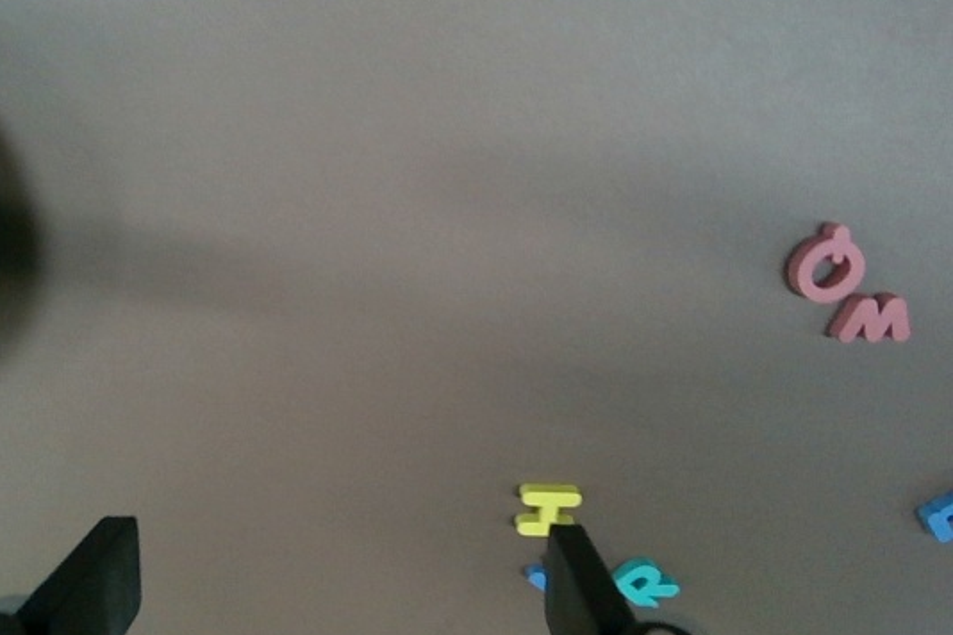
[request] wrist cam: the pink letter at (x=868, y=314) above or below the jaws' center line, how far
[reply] 0.037 m up.
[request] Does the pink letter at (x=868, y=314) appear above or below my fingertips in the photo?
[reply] Above.
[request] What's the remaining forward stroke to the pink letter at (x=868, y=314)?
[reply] 0.178 m.
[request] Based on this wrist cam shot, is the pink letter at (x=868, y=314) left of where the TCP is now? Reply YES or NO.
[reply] NO.
